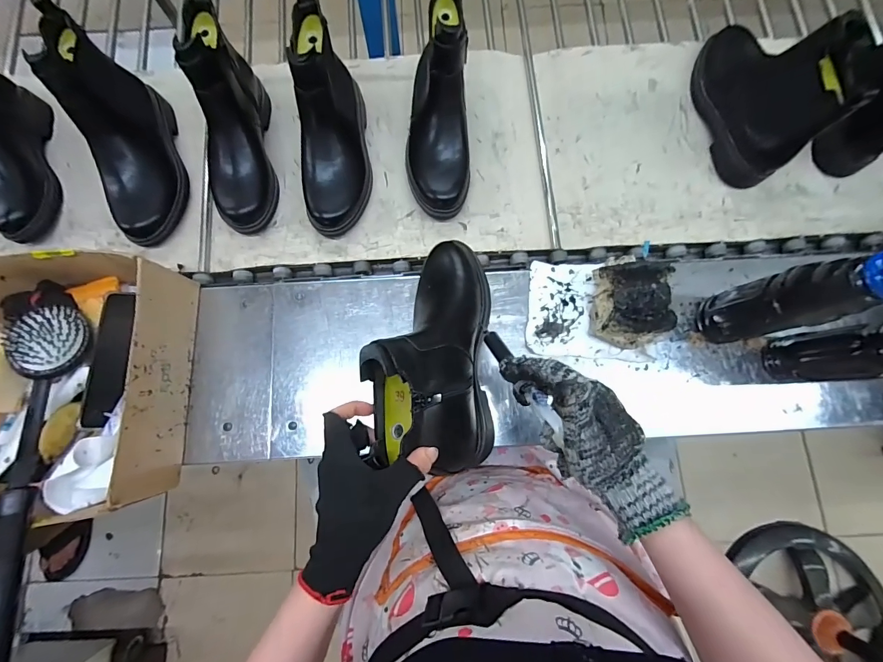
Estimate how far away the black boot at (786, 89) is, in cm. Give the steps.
Endpoints: (690, 87), (882, 87)
Real size ≈ 26.4 cm
Apparent size = 882 - 690 = 192 px
Focal length ≈ 380 px
Depth = focal length * real size / apparent size = 380 * 26.4 / 192 = 52.2 cm
